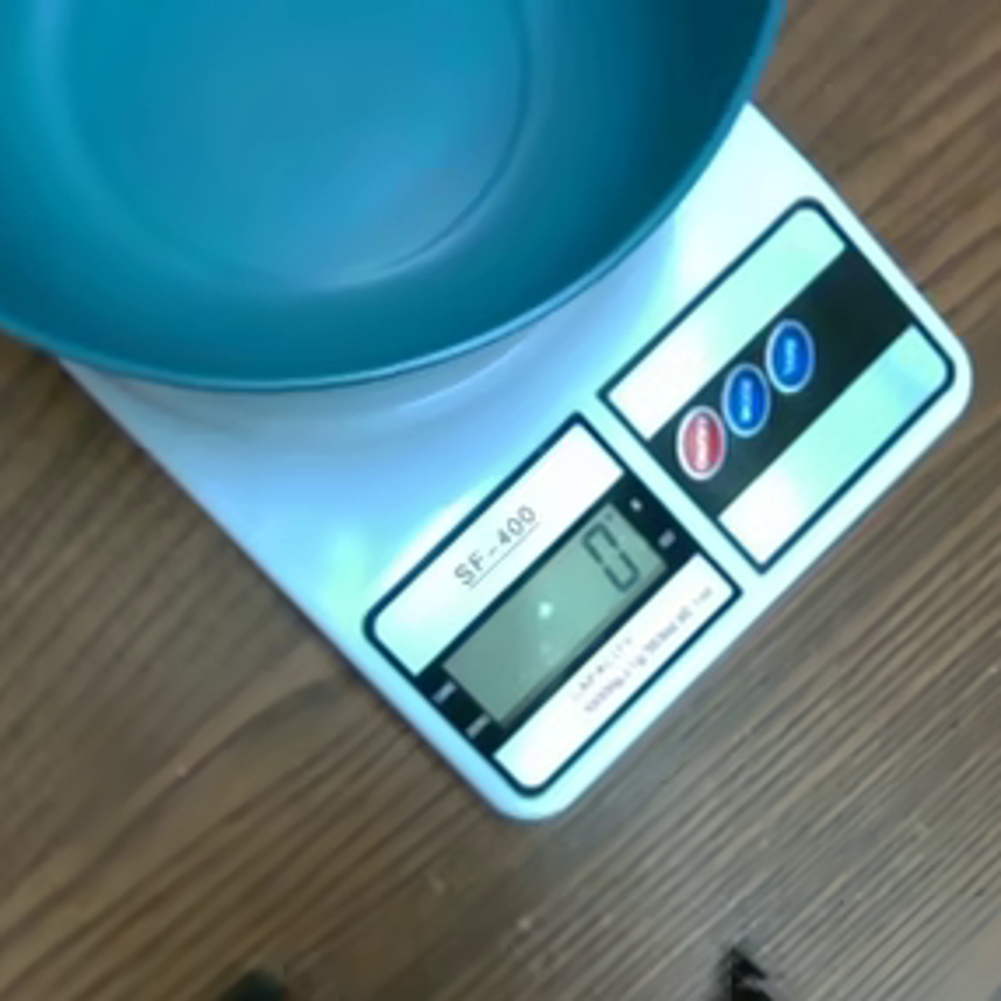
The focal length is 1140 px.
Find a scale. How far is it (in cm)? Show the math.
Location: (533, 519)
Edge pixels: (299, 604), (781, 136)
Apparent size = √((781 − 299)² + (604 − 136)²) = 672 px
Actual size ≈ 15.0 cm
Depth = focal length × actual size ÷ apparent size = 1140 × 15.0 ÷ 672 = 25.4 cm
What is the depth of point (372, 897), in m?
0.264
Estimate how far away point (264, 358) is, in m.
0.200
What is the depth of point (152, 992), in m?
0.260
